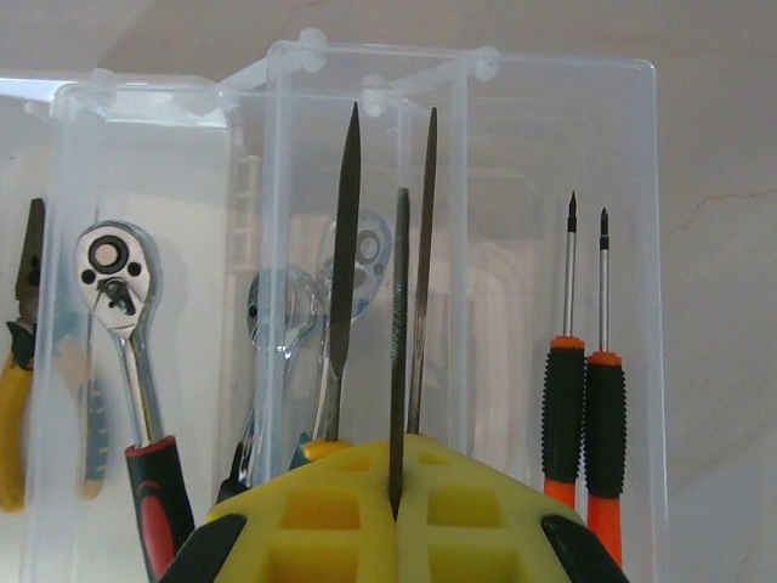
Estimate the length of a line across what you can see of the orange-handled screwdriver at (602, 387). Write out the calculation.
Physical size ≈ 1.2 cm
Opposite edges: (586, 387), (624, 387)
Apparent size = 624 - 586 = 38 px
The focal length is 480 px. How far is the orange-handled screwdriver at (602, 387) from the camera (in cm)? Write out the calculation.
Distance from the camera = focal length × physical size / apparent size = 480 × 1.2 / 38 = 15.2 cm
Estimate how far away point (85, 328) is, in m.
0.257
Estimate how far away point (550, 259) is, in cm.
27.6
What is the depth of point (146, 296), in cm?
17.5
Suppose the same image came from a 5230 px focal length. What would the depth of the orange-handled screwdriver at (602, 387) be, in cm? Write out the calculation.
Distance from the camera = focal length × physical size / apparent size = 5230 × 1.2 / 38 = 165.2 cm
